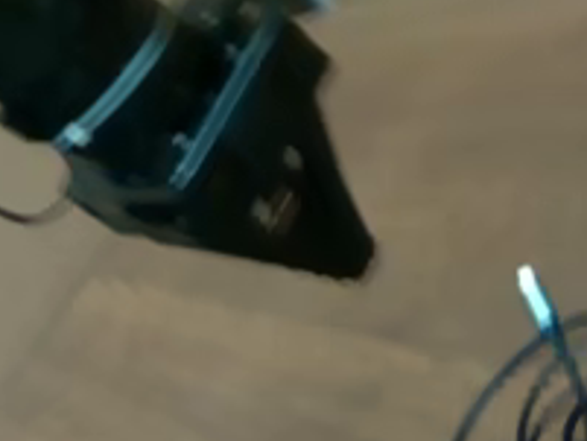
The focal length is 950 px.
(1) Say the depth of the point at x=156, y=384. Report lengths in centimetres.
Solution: 81.9 cm
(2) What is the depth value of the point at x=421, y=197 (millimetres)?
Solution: 777 mm
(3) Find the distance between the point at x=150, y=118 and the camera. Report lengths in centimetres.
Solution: 28.2 cm
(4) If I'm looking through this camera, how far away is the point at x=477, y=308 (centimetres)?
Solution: 65.1 cm
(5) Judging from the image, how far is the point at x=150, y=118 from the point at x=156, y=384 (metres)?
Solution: 0.570 m
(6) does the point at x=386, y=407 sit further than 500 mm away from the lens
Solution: yes
